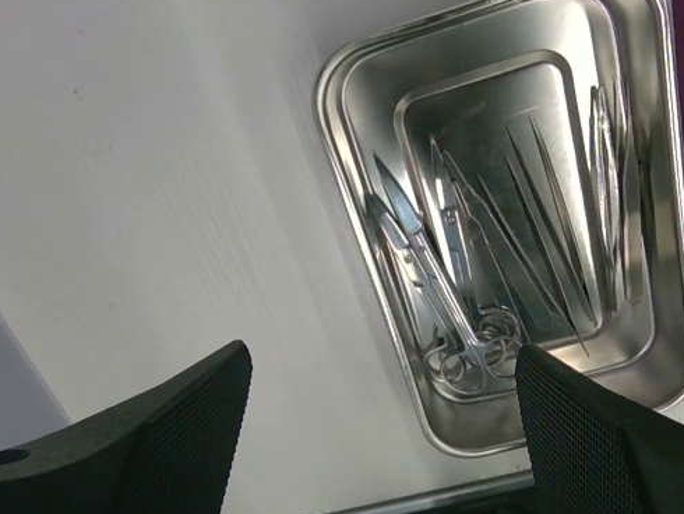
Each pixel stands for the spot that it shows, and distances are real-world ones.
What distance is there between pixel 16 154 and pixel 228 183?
120 millimetres

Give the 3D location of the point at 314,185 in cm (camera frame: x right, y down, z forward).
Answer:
(-1.5, -4.0, 30.9)

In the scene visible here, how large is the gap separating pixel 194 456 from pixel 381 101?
0.223 metres

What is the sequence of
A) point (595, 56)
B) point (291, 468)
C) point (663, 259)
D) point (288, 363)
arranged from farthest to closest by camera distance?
point (291, 468), point (288, 363), point (663, 259), point (595, 56)

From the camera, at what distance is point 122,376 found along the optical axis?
37.1cm

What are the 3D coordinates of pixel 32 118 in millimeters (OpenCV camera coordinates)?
(-168, -76, 312)

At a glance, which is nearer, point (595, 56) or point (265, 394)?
point (595, 56)

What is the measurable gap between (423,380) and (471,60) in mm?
183

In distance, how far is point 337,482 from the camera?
38.8cm

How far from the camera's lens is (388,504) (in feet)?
1.291

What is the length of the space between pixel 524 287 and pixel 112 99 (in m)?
0.252

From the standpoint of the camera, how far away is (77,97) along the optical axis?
0.306 metres

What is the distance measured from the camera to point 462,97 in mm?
283

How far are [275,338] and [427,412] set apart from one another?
0.347 ft

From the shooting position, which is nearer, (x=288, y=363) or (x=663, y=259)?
(x=663, y=259)

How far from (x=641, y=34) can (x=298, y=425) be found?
30.5 cm

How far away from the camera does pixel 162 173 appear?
0.316 m

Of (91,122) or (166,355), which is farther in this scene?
(166,355)

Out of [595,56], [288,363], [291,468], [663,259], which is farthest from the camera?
[291,468]

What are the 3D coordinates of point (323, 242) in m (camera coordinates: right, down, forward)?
(-0.010, -0.008, 0.321)

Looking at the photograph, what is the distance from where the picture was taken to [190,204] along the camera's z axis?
0.321 meters

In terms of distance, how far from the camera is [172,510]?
0.096 meters

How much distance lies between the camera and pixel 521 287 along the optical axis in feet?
1.034
